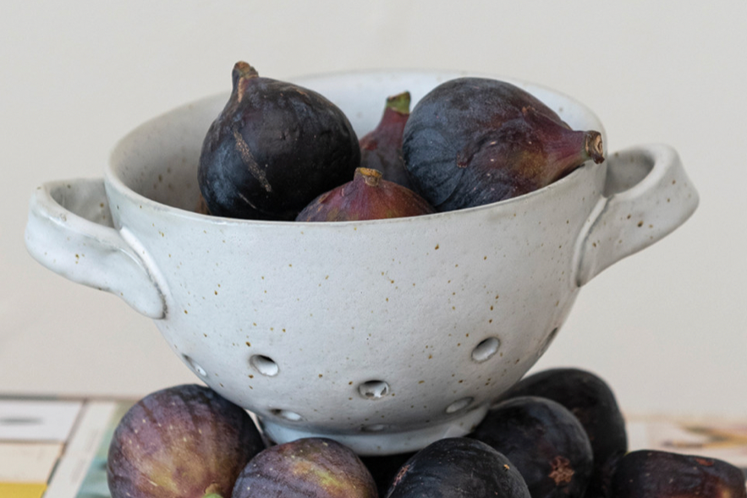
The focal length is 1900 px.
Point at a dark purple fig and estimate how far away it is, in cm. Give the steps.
Location: (489, 143)
Edge pixels: (401, 147), (601, 143)
Apparent size = sqrt((601 - 401)**2 + (147 - 143)**2) = 200 px
True size ~ 5.7 cm
Depth = focal length * true size / apparent size = 1900 * 5.7 / 200 = 54.1 cm
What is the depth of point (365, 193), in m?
0.521
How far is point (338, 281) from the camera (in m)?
0.514
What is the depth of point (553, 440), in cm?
56.5
